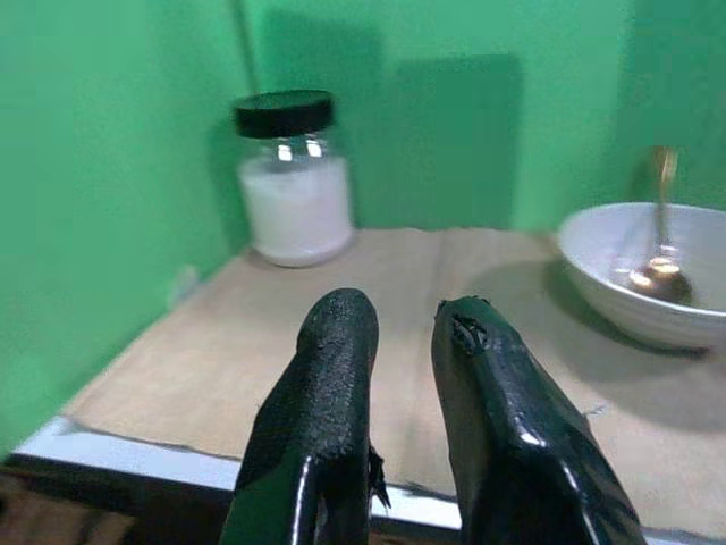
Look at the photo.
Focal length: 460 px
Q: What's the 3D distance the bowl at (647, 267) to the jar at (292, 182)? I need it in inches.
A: Approx. 12.3 in
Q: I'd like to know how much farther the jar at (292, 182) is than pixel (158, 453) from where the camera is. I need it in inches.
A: Approx. 5.8 in
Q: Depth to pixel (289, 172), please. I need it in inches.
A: Approx. 16.9 in
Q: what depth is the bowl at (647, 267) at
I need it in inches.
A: Approx. 14.7 in
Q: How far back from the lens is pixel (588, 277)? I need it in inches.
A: Approx. 12.0 in
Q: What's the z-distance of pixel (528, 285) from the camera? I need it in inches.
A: Approx. 16.2 in
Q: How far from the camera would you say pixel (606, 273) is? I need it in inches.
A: Approx. 14.7 in
